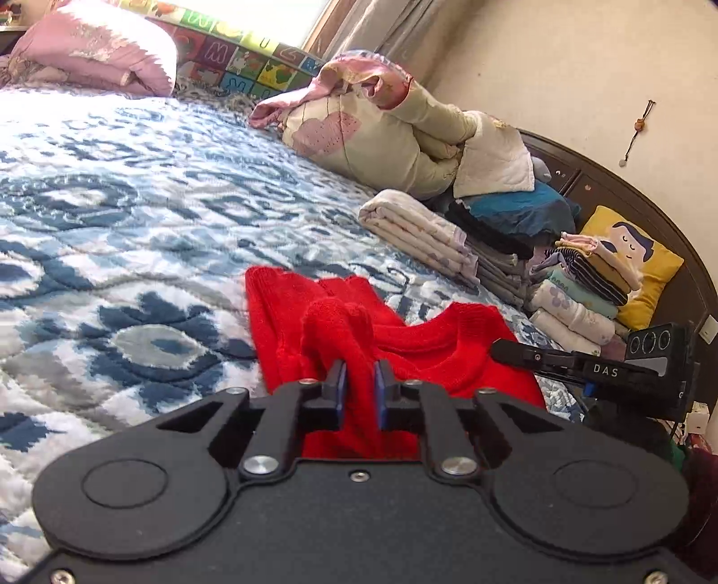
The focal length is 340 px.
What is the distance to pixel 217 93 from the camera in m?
1.342

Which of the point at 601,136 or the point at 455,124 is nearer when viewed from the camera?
the point at 455,124

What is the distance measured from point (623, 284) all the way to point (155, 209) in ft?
2.801

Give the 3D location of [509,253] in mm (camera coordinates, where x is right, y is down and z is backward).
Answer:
(332, -82, -695)

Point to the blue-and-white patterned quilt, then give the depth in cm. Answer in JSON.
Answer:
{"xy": [135, 225], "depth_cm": 26.2}

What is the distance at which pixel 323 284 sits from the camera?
322 millimetres

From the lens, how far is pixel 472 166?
3.498 ft

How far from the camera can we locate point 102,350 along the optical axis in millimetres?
149

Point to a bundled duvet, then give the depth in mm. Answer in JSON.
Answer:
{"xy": [382, 130], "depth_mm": 903}

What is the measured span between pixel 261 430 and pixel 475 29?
8.067ft

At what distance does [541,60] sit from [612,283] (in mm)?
1465

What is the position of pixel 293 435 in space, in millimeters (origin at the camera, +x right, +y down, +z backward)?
(-15, 34, -71)

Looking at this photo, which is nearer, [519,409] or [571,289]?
[519,409]

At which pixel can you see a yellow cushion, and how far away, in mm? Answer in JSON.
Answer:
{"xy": [637, 265], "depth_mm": 790}

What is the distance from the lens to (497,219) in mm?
1000

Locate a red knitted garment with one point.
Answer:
(426, 346)

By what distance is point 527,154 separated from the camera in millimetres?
1045

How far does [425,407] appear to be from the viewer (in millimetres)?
86

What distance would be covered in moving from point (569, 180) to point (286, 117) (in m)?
1.154

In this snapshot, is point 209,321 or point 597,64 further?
point 597,64

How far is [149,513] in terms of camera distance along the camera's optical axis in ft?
0.129
